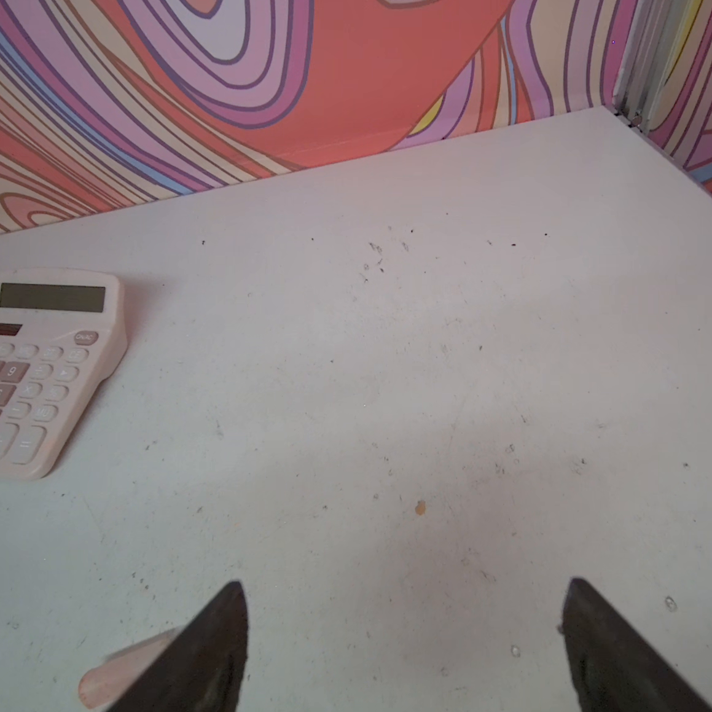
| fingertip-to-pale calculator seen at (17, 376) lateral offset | Left by 26.6 centimetres |
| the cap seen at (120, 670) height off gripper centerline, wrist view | Down by 12.3 centimetres |
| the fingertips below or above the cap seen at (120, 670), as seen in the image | Above |
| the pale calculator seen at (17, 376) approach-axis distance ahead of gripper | 19.9 centimetres |
